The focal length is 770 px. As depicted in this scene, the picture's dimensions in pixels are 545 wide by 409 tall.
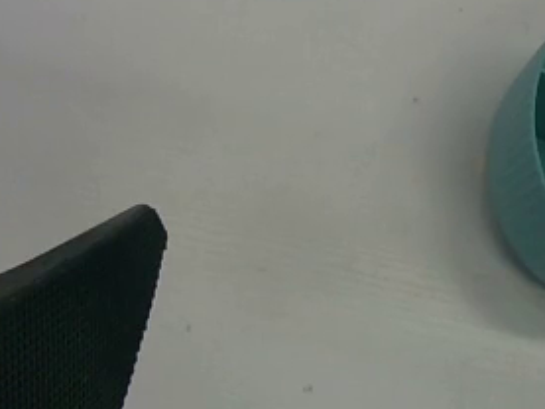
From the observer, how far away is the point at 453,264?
14.93 inches

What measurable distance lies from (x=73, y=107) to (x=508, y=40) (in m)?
0.228

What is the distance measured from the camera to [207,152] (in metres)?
0.389

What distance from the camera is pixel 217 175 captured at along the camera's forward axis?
38.7cm

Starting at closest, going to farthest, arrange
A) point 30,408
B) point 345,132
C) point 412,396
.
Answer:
point 30,408, point 412,396, point 345,132

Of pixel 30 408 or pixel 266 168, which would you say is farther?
pixel 266 168

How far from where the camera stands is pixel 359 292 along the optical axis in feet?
1.235

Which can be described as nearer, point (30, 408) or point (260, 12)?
point (30, 408)

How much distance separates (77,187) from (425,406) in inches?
7.64

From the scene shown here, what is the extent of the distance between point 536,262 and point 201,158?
0.553 ft

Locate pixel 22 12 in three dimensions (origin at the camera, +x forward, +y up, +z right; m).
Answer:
(0.403, 0.096, -0.123)

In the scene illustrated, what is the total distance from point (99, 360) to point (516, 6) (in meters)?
0.347

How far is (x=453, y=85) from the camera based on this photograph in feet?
1.308

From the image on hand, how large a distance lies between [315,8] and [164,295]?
0.542 ft

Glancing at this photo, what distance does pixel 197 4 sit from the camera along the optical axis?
0.406 metres

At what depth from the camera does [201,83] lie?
15.63 inches

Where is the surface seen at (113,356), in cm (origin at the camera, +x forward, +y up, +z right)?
(14.0, -2.5, -2.6)

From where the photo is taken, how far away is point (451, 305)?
375mm

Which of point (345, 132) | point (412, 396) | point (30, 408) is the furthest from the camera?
point (345, 132)

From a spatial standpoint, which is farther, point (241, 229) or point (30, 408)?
point (241, 229)

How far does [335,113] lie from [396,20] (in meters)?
0.064

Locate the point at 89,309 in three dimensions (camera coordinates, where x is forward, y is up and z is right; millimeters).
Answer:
(130, -16, -28)

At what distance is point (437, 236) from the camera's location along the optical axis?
38.2cm
